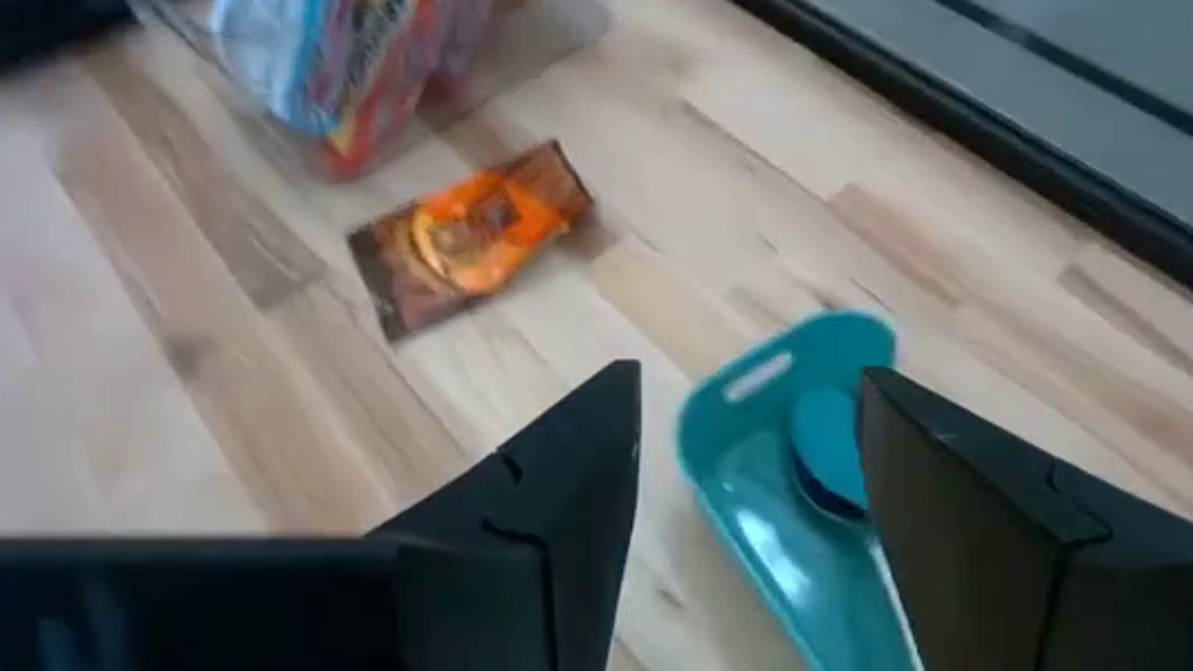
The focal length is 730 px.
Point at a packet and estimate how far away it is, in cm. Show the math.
Location: (442, 252)
Endpoints: (370, 289), (580, 184)
Size in pixels = √((580 − 370)² + (289 − 184)²) = 235 px
True size ≈ 11.9 cm
Distance from the camera = focal length × true size / size in pixels = 730 × 11.9 / 235 = 37.0 cm
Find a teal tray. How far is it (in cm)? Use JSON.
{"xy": [806, 550], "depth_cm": 29.4}
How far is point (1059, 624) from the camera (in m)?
0.06
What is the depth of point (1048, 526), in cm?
6.1
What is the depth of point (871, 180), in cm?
42.1
